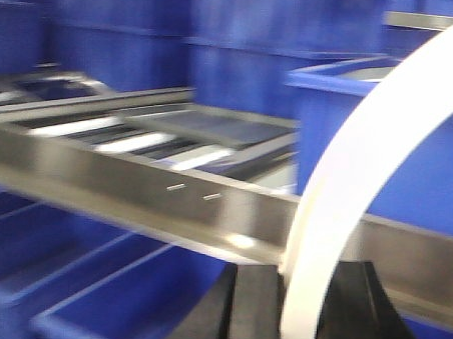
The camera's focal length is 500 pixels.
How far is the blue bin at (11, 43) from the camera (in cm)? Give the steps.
True span ≈ 16.7 cm
Edges: (11, 3), (11, 72)
Span in pixels = 72 − 3 = 69 px
Distance from the camera = focal length × true span ÷ span in pixels = 500 × 16.7 ÷ 69 = 121.0 cm
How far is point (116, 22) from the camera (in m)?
1.20
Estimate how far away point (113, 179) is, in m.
0.74
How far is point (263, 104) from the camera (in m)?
1.09
